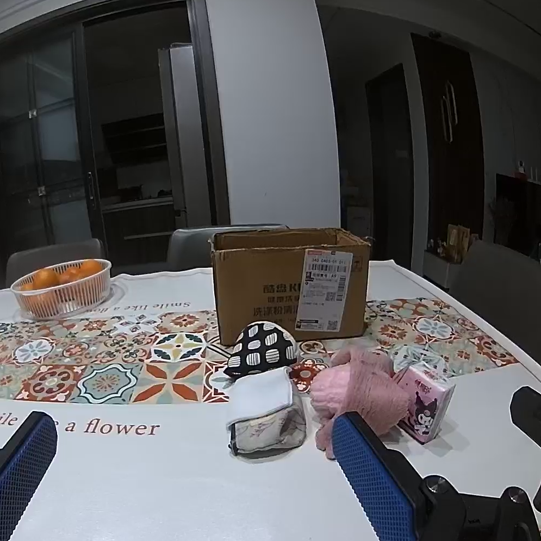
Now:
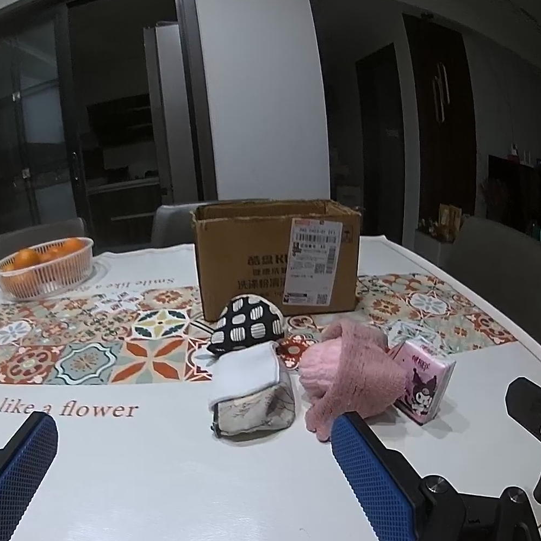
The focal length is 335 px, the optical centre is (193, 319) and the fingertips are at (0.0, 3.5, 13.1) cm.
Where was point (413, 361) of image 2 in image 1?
[416, 385]
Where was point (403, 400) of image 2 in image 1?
[406, 421]
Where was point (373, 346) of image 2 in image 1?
[379, 372]
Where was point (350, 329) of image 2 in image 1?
[358, 356]
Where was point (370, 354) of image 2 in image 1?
[376, 379]
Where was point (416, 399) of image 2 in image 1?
[418, 420]
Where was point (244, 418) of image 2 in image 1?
[259, 437]
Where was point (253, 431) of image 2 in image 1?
[268, 450]
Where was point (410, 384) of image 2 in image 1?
[412, 406]
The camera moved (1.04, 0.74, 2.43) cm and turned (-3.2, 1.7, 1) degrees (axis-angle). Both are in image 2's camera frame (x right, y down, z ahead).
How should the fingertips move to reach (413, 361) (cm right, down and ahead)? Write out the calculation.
In image 1: (416, 385)
Lens distortion: too large to triangulate
Depth ≈ 25.7 cm
Right of the camera ≈ 20.1 cm
Down from the camera ≈ 3.9 cm
From the fingertips = (right, down, depth) − fingertips = (20.1, 3.9, 25.7) − (0.0, 3.5, 13.1) = (20.1, 0.4, 12.6) cm
Would closing now pinch that exact spot? no
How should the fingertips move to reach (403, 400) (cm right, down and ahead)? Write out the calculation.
In image 1: (406, 421)
Lens distortion: too large to triangulate
Depth ≈ 27.3 cm
Right of the camera ≈ 20.4 cm
Down from the camera ≈ 7.9 cm
From the fingertips = (right, down, depth) − fingertips = (20.4, 7.9, 27.3) − (0.0, 3.5, 13.1) = (20.4, 4.4, 14.2) cm
Would closing now pinch that exact spot? no
